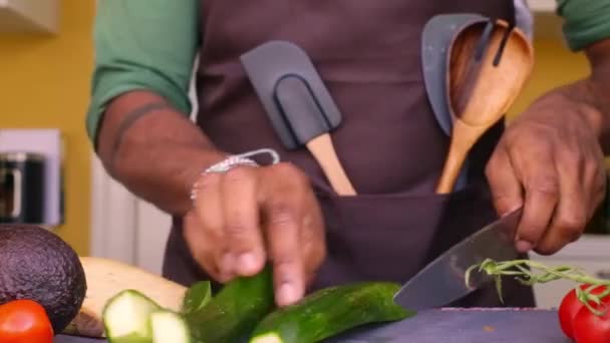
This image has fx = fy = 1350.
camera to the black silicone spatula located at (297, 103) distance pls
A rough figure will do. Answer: 117 cm.
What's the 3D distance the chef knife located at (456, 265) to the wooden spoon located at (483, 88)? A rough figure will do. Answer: 21 cm.
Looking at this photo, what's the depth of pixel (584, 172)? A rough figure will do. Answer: 107 cm.
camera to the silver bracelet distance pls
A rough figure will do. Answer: 98 cm.
